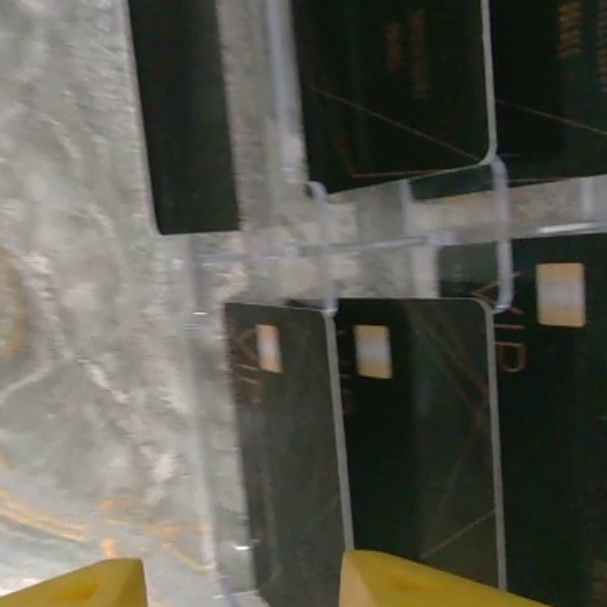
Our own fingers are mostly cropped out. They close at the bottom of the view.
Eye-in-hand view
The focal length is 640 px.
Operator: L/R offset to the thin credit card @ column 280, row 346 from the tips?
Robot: 0.9 cm right
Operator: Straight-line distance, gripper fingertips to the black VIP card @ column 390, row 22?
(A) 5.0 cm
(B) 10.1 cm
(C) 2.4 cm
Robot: (B)
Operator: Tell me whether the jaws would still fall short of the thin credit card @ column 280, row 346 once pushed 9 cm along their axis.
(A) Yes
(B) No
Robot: (B)
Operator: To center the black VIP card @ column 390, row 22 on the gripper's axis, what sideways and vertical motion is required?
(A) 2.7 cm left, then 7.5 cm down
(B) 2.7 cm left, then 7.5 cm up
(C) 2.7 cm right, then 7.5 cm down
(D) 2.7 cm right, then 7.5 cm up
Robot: (D)
